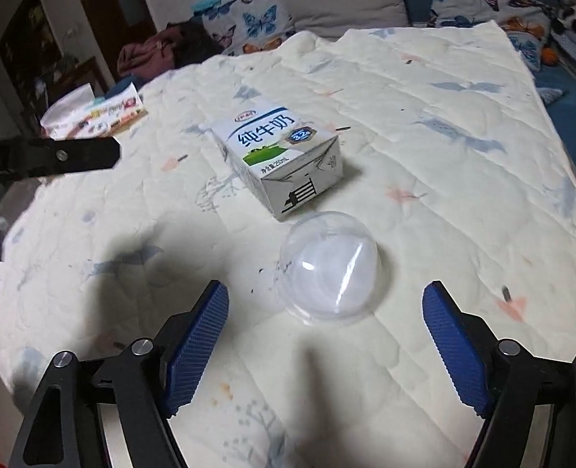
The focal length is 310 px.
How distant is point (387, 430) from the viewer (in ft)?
0.393

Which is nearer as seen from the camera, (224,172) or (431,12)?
(224,172)

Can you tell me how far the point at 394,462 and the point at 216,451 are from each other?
9.1 centimetres

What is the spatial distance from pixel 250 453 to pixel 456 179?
0.743 feet

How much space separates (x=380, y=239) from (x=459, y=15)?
141.2cm

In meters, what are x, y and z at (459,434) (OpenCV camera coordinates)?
(0.077, 0.100, 0.106)

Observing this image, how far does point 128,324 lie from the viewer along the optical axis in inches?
8.00

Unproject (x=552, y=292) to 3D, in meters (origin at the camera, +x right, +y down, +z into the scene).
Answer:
(0.153, 0.040, 0.127)

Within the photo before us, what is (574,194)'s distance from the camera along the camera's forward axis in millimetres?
153

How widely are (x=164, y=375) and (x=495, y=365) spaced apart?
9.0 centimetres

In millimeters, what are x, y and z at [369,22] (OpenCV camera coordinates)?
(358, -990, 1144)

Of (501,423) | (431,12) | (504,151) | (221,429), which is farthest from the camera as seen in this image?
(431,12)

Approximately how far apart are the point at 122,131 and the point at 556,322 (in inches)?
24.57

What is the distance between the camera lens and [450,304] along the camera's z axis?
91 mm

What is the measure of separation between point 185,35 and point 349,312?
1.959 m

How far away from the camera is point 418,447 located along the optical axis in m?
0.109

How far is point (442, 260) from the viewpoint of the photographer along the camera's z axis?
16.7 centimetres

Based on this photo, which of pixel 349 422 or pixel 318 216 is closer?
pixel 349 422

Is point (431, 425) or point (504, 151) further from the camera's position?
point (504, 151)

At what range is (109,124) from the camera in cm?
51.0

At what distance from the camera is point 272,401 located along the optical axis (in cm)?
14.5

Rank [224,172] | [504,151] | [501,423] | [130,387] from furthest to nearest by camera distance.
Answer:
[224,172] > [504,151] > [130,387] > [501,423]

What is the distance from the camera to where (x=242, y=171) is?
232 millimetres
